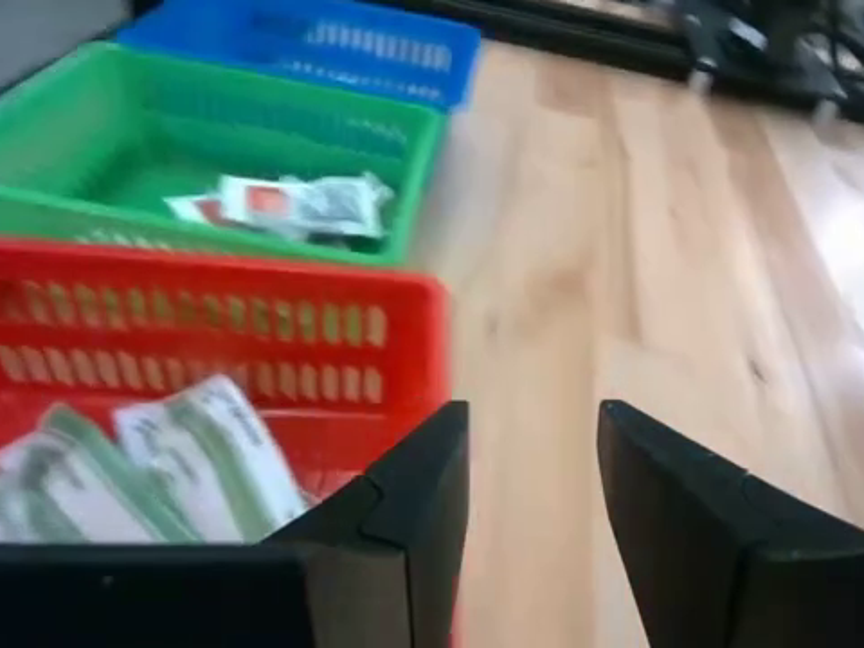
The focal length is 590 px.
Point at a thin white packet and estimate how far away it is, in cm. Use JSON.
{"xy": [195, 438], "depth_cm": 16.6}
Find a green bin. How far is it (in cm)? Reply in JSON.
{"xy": [117, 134], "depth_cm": 25.5}
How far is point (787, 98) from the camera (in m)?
0.47
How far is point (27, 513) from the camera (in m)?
0.16
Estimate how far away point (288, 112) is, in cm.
25.9
